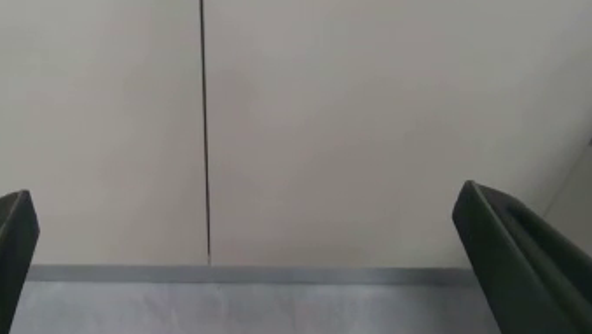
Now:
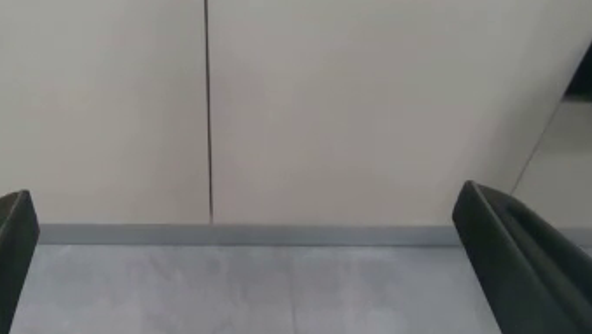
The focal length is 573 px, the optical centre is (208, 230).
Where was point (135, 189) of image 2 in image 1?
[127, 232]
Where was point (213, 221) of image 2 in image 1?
[211, 260]
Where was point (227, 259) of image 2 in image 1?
[226, 298]
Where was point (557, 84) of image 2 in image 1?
[586, 127]
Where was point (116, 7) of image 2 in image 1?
[102, 48]
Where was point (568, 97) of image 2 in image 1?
out of view
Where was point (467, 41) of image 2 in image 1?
[488, 82]
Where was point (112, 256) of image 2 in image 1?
[104, 294]
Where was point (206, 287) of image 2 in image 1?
[204, 329]
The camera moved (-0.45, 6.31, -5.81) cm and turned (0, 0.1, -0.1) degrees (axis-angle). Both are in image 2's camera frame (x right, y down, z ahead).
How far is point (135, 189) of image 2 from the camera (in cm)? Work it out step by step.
In image 1: (127, 232)
Lens distortion: small
Without the rotation = (127, 232) rotated by (0, -0.1, 0.1) degrees = (126, 232)
Shift in y = 232 − 189 = 43 px
Pixels from centre = 232 − 230 = 2 px
Depth = (focal length × move down − pixels from centre × move ahead) / shift = (573 × 6.31 − 2 × (-5.81)) / 43 = (3615.63 − (-11.62)) / 43 = 3627.25 / 43 = 84.4 cm
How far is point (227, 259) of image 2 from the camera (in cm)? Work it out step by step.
In image 1: (226, 298)
Lens distortion: small
Without the rotation = (226, 298) rotated by (0, -0.1, 0.1) degrees = (225, 298)
Shift in y = 298 − 259 = 39 px
Pixels from centre = 298 − 230 = 68 px
Depth = (focal length × move down − pixels from centre × move ahead) / shift = (573 × 6.31 − 68 × (-5.81)) / 39 = (3615.63 − (-395.08)) / 39 = 4010.71 / 39 = 102.8 cm
